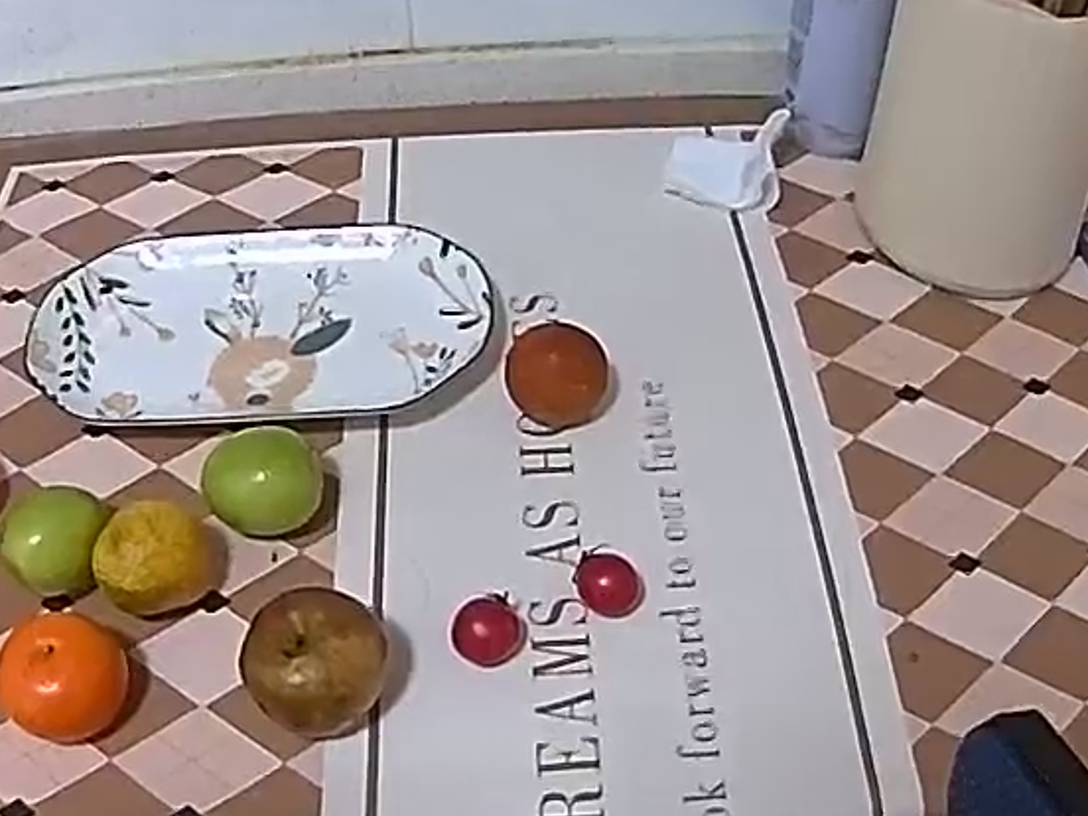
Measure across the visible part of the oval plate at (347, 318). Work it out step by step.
Actual size ≈ 28.3 cm
Opposite edges: (29, 337), (493, 315)
Size in the image = √((493 - 29)² + (337 - 315)²) = 465 px
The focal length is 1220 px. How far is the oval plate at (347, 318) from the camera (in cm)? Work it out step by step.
Depth = focal length · actual size / size in the image = 1220 · 28.3 / 465 = 74.2 cm
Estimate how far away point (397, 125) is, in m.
0.89
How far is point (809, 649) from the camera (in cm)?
56.3
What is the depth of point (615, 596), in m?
0.58
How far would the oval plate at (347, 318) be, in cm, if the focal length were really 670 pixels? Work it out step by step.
Depth = focal length · actual size / size in the image = 670 · 28.3 / 465 = 40.8 cm
